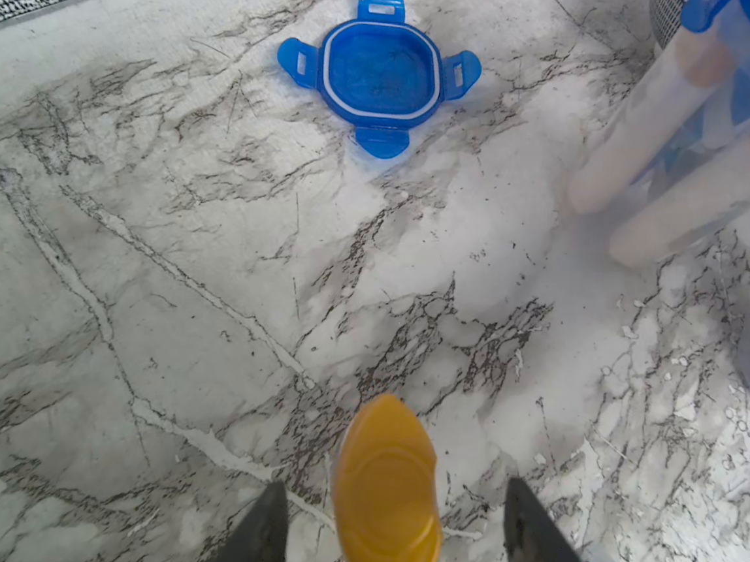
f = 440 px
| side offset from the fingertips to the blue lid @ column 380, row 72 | 0.4 centimetres left |
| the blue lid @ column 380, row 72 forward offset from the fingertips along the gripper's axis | 23.6 centimetres |
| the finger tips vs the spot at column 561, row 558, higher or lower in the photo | higher |
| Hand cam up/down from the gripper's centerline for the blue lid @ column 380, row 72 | up |
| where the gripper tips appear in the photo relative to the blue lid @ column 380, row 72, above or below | below |
